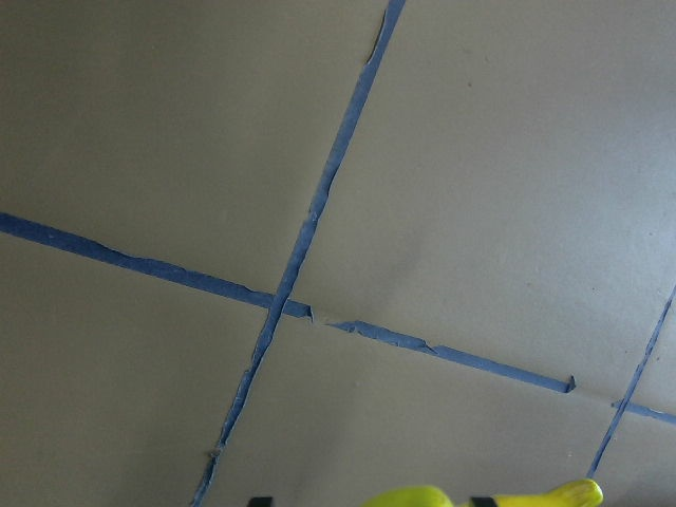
Determine the additional camera distance of the surface at x=495, y=450 over the surface at x=351, y=29. Measure in cm. No need to be exact. Number only. Answer: 14
Find the real distance, not the image one, between the surface at x=235, y=437 and the surface at x=495, y=450. Measure in cm. No need to be exact. Number only. Answer: 24
Can you tell how far the surface at x=596, y=64 is from the camera? Measure in cm. No need to be exact. Number only. Answer: 38
How far away from the viewer does the surface at x=545, y=228 sit? Measure in cm. No need to be exact. Number only. Answer: 40
distance camera the surface at x=235, y=437
Measure in cm. No need to be exact. Number only. Answer: 33
What distance separates the surface at x=596, y=64 from the surface at x=4, y=475? Measure in cm. No need to be exact. Number only. Answer: 49
